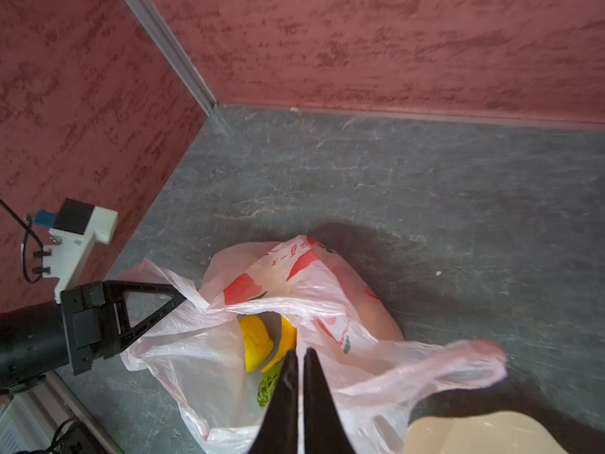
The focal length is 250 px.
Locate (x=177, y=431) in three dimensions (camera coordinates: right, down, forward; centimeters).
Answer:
(-19.5, 29.7, 39.9)

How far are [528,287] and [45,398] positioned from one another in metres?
0.852

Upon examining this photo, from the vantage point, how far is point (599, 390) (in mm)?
290

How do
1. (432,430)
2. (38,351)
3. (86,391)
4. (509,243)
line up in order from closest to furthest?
(38,351)
(432,430)
(509,243)
(86,391)

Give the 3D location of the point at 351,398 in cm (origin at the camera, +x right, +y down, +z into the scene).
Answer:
(3.8, 12.4, 20.2)

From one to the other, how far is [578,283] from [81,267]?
564 mm

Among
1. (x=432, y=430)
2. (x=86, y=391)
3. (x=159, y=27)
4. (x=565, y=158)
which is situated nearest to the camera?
(x=432, y=430)

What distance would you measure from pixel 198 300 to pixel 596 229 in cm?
51.4

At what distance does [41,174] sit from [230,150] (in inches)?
14.82

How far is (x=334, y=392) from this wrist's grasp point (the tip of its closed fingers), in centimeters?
13.9

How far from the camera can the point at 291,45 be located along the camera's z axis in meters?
0.513

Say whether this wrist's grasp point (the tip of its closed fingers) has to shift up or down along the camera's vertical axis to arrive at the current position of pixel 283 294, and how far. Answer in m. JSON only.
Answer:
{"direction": "down", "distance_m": 0.021}

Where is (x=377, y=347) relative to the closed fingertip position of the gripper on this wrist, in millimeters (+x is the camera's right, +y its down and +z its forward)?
(73, 57, 148)

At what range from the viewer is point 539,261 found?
0.353 metres

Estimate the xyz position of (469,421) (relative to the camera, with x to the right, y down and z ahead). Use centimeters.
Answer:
(17.0, 18.6, 27.1)

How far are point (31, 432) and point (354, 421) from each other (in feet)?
2.126

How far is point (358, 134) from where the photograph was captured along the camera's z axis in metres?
0.540

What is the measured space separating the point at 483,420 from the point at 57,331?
0.402 metres

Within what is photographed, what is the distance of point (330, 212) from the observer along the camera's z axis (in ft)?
1.578

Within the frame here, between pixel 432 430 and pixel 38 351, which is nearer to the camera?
pixel 38 351

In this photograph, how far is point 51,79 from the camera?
1.536 ft

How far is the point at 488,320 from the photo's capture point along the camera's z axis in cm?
34.4

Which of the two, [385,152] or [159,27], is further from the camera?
[159,27]

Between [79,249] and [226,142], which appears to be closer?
[79,249]

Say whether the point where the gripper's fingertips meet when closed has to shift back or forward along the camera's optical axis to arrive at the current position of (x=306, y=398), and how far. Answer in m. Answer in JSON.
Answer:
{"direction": "back", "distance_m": 0.023}

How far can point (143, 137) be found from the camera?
2.111ft

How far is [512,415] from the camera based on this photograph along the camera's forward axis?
253 mm
